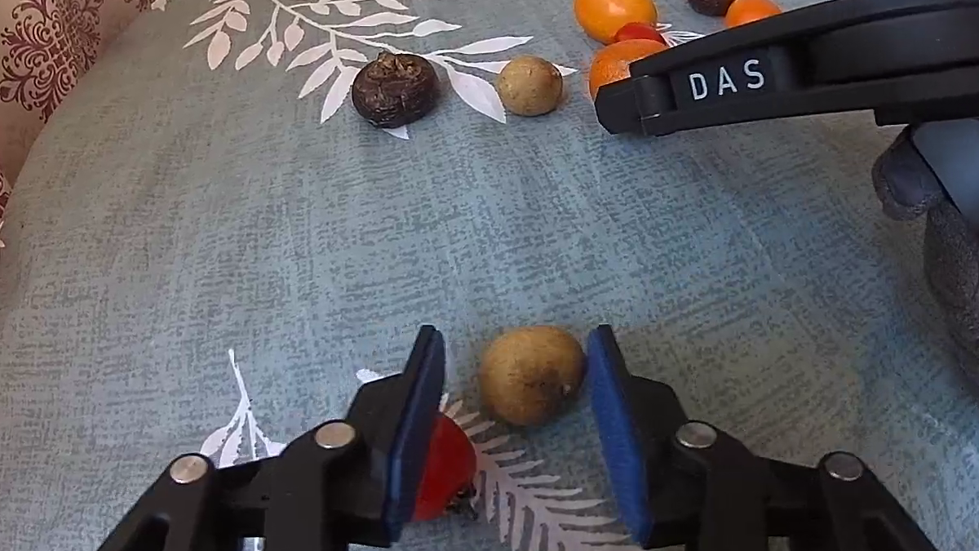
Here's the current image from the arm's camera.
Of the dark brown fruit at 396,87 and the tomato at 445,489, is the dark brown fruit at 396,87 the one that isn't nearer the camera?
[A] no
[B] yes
[B]
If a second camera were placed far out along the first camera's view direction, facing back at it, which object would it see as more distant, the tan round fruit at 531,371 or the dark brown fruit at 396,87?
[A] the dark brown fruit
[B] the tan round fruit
[B]
